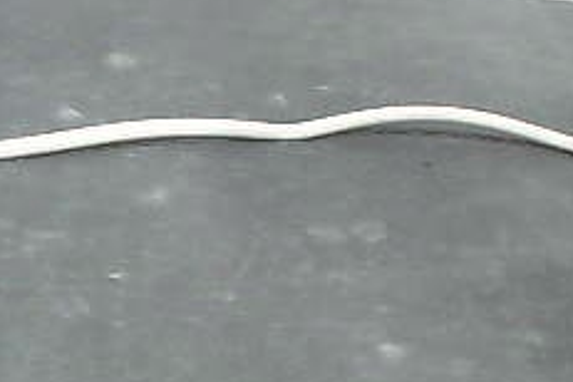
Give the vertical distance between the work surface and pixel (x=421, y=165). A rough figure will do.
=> 0.00 m.
